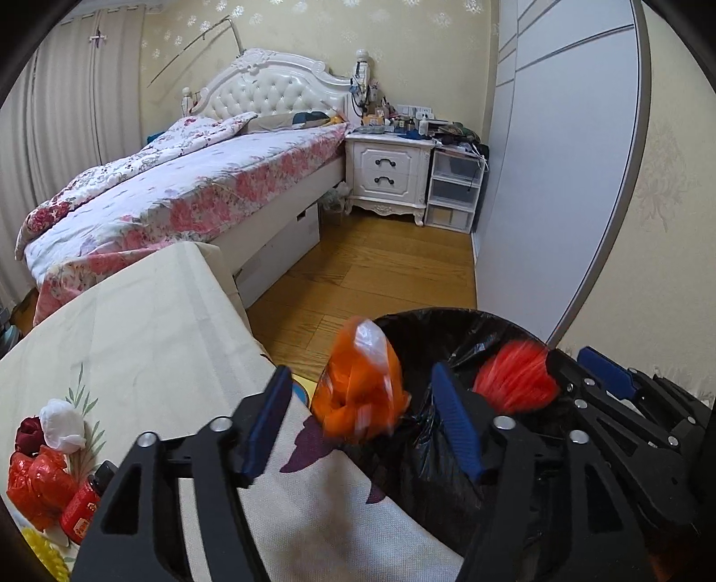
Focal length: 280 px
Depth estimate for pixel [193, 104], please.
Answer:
1.79 meters from the camera.
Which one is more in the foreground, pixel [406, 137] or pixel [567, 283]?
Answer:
The closer one is pixel [567, 283].
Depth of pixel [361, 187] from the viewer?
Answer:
Roughly 1.64 meters from the viewpoint.
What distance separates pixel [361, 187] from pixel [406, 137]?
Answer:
Looks like 0.43 meters.
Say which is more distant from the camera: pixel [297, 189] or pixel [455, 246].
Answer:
That's pixel [455, 246].
